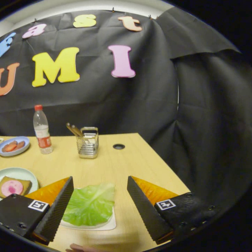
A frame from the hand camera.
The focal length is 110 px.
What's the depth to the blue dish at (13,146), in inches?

It's about 12.6 inches away.

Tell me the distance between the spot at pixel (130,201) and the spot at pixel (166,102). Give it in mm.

It comes to 754 millimeters.

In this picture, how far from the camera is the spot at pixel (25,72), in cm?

Roughly 46.2 centimeters.

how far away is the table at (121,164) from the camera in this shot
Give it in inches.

The camera is 14.4 inches from the table at (121,164).

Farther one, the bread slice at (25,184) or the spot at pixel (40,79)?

I'd go with the spot at pixel (40,79).

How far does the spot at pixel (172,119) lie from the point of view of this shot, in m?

0.820 meters.

